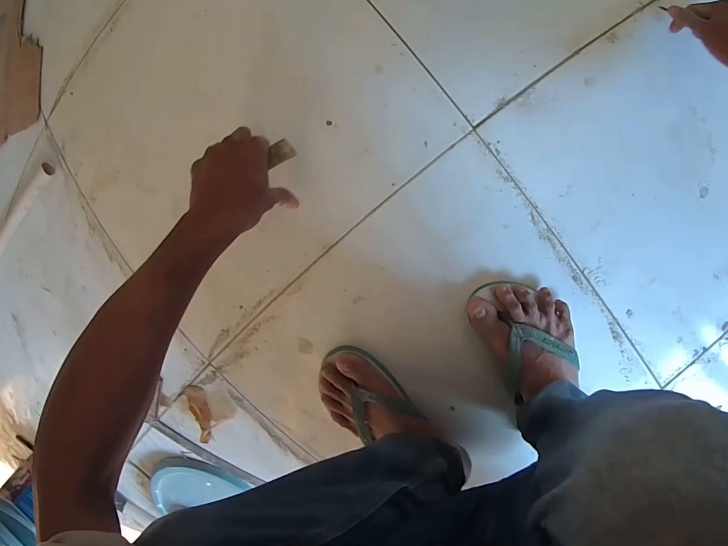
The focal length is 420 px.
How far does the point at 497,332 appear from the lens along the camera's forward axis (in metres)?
0.481

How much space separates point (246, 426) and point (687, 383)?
0.730 meters

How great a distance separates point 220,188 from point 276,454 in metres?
0.467

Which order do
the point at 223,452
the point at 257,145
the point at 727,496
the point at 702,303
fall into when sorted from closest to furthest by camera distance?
1. the point at 727,496
2. the point at 257,145
3. the point at 702,303
4. the point at 223,452

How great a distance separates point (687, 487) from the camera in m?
0.092

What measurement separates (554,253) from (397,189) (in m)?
0.210

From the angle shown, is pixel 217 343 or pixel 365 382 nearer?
pixel 365 382

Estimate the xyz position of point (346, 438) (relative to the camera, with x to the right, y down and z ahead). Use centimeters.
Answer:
(-3.9, 25.8, 62.4)

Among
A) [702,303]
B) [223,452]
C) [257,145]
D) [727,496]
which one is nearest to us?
[727,496]

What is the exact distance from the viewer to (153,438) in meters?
0.705

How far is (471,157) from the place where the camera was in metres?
0.462

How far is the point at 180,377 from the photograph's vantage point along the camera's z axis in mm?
631

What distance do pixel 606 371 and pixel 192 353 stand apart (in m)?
0.625

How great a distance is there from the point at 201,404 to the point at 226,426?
55 millimetres

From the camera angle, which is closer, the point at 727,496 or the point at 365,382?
the point at 727,496

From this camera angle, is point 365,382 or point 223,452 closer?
point 365,382

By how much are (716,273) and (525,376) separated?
0.339 metres

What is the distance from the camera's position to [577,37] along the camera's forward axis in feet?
1.278

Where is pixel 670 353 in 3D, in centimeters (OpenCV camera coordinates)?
(45.5, 13.6, 50.3)

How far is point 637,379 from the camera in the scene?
522 millimetres

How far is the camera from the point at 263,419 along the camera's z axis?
631mm

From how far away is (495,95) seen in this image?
1.418ft

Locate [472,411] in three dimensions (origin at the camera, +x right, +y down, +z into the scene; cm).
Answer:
(14.7, 20.1, 56.5)
